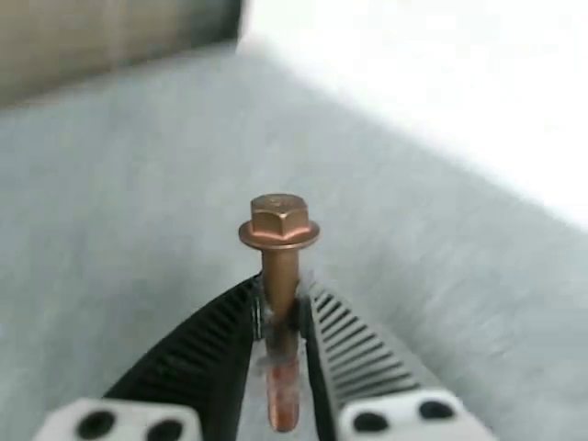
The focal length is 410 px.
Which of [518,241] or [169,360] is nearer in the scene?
[169,360]

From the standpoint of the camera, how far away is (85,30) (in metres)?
0.465

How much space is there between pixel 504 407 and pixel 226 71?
46.1 cm

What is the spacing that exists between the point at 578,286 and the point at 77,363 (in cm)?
39.3

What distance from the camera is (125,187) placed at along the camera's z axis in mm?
356

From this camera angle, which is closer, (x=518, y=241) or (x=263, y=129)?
(x=518, y=241)

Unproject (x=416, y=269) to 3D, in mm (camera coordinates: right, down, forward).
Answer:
(102, 41, 343)

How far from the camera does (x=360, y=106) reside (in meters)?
0.521

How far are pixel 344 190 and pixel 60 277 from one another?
0.248m

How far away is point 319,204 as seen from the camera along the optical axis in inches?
14.99

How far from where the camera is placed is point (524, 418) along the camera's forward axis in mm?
266

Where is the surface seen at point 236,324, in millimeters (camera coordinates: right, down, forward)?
(-14, 26, 104)

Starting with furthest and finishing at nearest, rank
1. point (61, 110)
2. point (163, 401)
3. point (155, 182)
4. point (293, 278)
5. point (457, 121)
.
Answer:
point (457, 121) > point (61, 110) > point (155, 182) > point (293, 278) > point (163, 401)

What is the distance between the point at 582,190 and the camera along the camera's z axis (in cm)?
42.9

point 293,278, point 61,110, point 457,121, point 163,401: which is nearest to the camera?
point 163,401

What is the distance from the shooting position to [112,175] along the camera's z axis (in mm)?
364

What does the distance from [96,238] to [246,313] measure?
24.6 cm

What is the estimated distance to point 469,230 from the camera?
0.388m

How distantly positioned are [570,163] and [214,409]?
1.533 feet

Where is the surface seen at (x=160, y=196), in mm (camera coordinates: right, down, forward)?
(-114, -21, 356)

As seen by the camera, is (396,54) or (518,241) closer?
(518,241)

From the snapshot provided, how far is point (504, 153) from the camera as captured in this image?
462 millimetres

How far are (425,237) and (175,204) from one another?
22.1 centimetres
